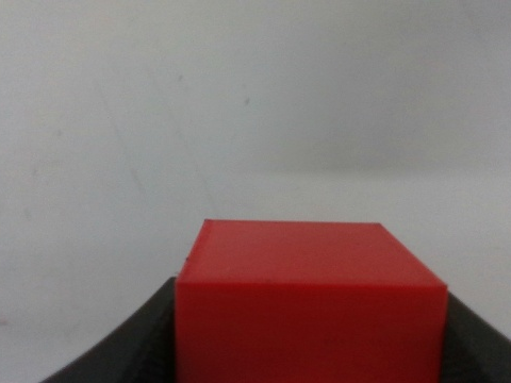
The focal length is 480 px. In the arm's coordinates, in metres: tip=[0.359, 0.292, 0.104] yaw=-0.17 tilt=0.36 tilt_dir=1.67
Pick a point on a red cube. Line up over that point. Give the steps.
Red cube: pixel (310, 302)
Spot straight below the gripper: (296, 318)
Offset right in the image ≈ 0.003 m
Offset up in the image ≈ 0.010 m
Image right, in the arm's axes = (cos(yaw), sin(yaw)) = (cos(-0.17), sin(-0.17)) = (0.986, -0.169)
Image up, in the arm's axes = (-sin(yaw), cos(yaw)) = (0.169, 0.986)
Move = offset right × image right + offset up × image up = 0.003 × (0.986, -0.169) + 0.010 × (0.169, 0.986) = (0.005, 0.009) m
Goal = tip + move = (0.359, 0.292) + (0.005, 0.009) = (0.364, 0.301) m
Distance to move = √(0.005² + 0.009²) = 0.010 m
Lined up before the move (within 0.02 m)? 0.010 < 0.02, so yes
